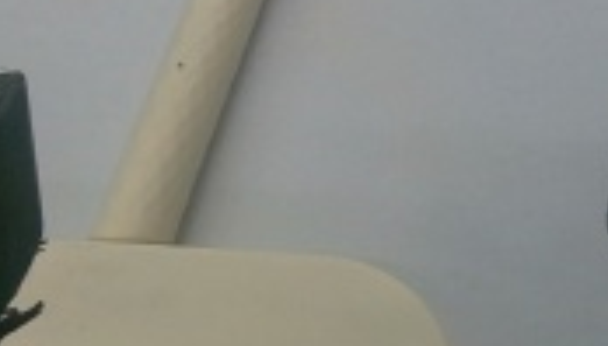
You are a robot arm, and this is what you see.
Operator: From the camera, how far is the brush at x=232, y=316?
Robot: roughly 7.0 inches
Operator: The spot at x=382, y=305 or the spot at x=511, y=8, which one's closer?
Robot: the spot at x=382, y=305
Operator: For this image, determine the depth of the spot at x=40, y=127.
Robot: roughly 9.3 inches
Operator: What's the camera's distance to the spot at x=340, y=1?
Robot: roughly 9.7 inches
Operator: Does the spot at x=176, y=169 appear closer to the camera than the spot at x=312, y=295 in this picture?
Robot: no
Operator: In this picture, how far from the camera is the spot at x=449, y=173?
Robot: roughly 7.7 inches
